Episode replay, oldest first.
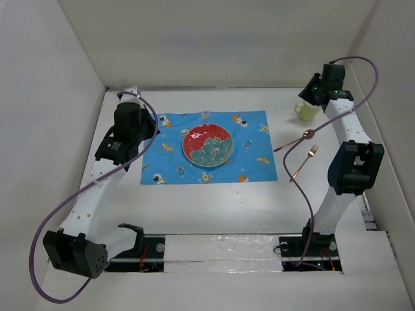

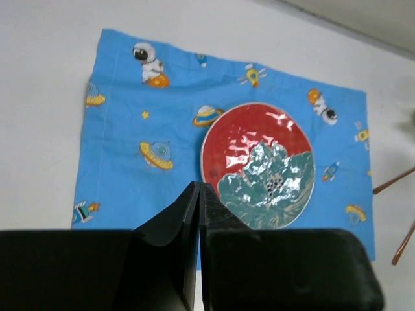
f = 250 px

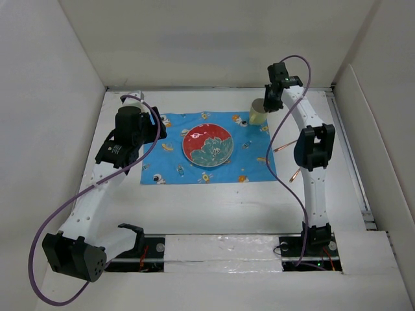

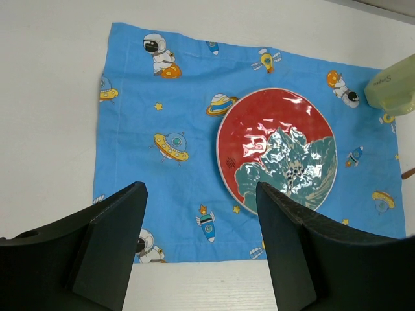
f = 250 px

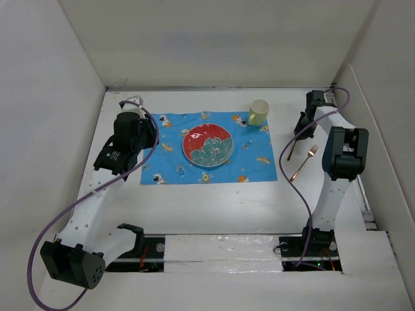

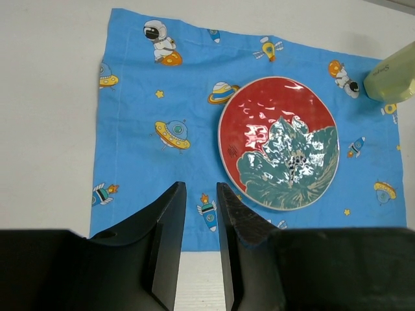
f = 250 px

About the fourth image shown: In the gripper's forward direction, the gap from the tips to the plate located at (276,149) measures 19cm.
